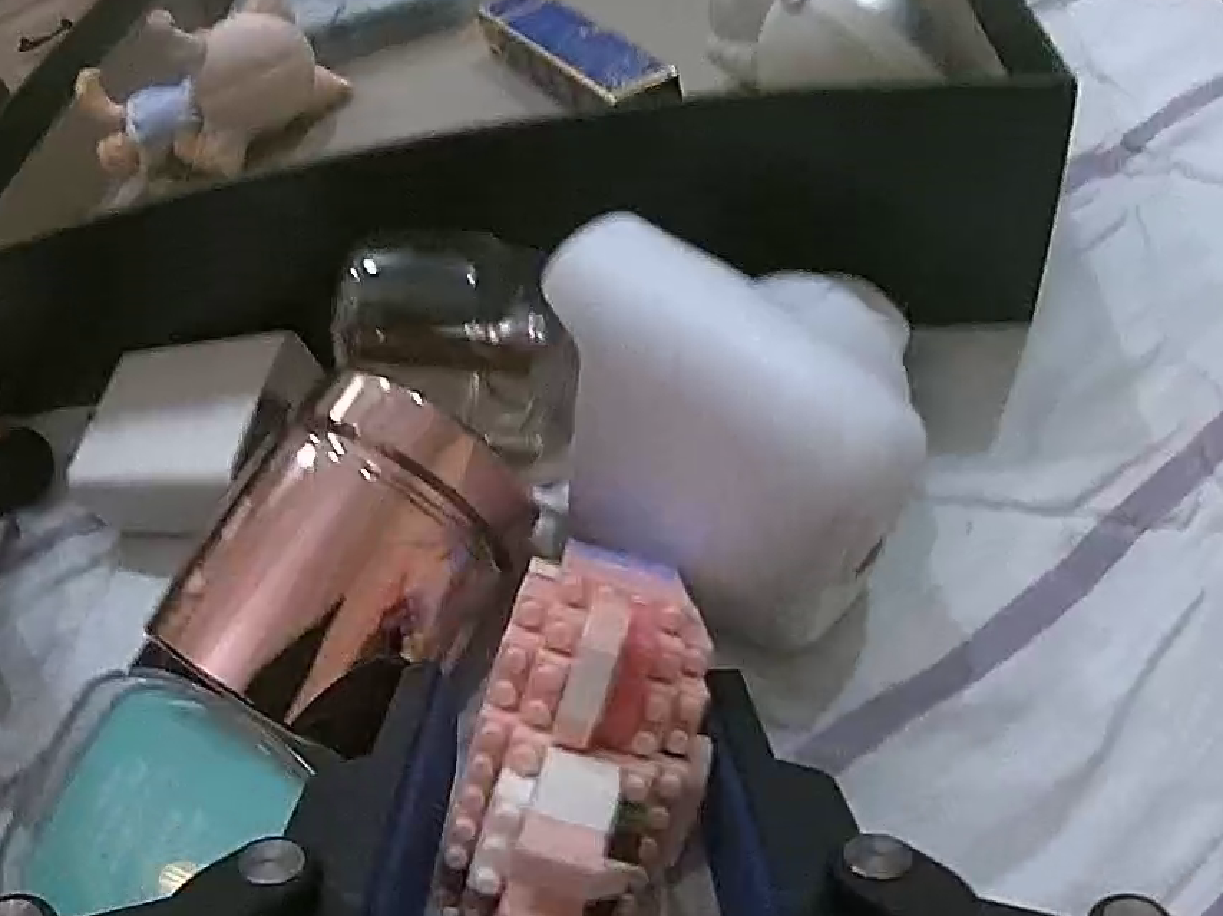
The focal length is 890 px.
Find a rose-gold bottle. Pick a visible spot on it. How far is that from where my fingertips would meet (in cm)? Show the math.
Where the fingertips would meet: at (572, 721), depth ≈ 12.9 cm
Rose-gold bottle: at (354, 558), depth ≈ 11.9 cm
Ahead = object depth − fingertip depth = 11.9 − 12.9 = -1.0 cm
Right of the fingertips ≈ -3.0 cm
Down from the fingertips ≈ -2.5 cm
Straight-line distance = √(ahead² + right² + down²) = √((-1.0)² + (-3.0)² + (-2.5)²) = 4.0 cm
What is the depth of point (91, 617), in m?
0.170
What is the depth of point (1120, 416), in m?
0.139
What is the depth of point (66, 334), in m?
0.186
